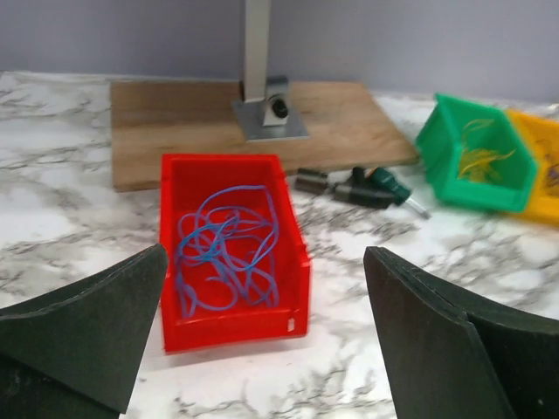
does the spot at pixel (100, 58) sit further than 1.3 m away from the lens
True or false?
false
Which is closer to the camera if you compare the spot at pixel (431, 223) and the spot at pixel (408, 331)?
the spot at pixel (408, 331)
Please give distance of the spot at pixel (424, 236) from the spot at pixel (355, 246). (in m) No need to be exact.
approx. 0.10 m
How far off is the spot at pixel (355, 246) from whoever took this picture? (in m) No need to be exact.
approx. 0.41 m
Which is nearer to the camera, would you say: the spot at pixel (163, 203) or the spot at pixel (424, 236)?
the spot at pixel (163, 203)
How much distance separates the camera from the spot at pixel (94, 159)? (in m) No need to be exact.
approx. 0.42 m
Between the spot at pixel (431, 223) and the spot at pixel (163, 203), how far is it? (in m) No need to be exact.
approx. 0.34 m
